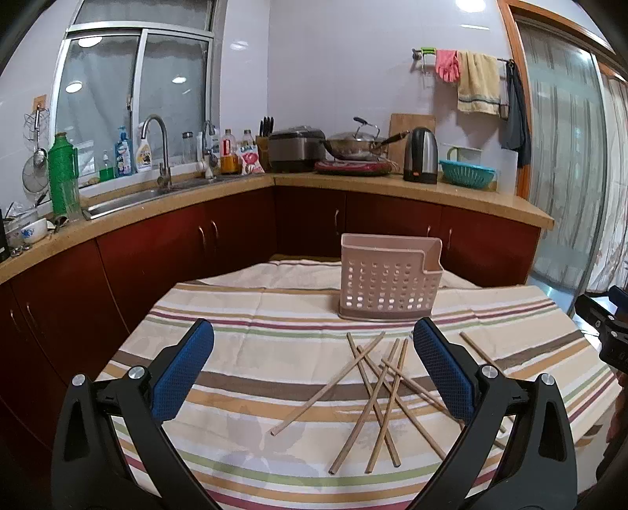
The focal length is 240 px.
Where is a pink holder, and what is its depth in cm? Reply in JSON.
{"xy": [388, 281], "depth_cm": 38.7}
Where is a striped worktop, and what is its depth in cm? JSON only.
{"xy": [243, 334], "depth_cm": 39.2}
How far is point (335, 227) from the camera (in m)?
0.96
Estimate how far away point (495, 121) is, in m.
0.84
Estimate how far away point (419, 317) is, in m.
0.42
